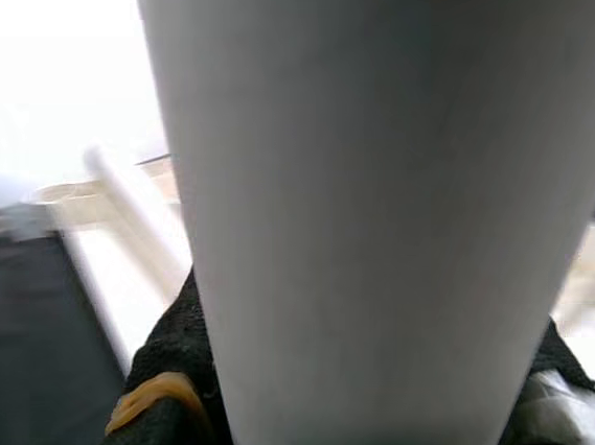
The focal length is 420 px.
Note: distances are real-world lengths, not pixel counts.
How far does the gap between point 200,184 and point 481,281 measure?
3.5 centimetres

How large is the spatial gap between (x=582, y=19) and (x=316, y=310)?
39 mm

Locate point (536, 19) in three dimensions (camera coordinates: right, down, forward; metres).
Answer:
(0.021, -0.017, 0.036)

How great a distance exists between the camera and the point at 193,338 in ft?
0.213

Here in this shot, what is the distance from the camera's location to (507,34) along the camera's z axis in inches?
1.42

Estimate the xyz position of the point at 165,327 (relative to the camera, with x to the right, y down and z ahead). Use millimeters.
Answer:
(-21, 17, 69)

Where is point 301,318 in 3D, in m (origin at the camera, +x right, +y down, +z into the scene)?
(0.001, 0.012, 0.052)

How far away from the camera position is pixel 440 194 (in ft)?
0.138

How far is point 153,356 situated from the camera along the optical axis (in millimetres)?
63

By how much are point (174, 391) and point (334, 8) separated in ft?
0.170

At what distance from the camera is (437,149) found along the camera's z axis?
4.0cm

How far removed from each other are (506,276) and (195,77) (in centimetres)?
4.1

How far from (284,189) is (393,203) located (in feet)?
0.037

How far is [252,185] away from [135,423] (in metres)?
0.037

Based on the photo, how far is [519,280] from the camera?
1.95 inches

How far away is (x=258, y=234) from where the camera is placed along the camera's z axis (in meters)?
0.049

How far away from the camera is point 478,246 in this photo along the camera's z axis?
45 mm

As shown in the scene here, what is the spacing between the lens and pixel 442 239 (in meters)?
0.044
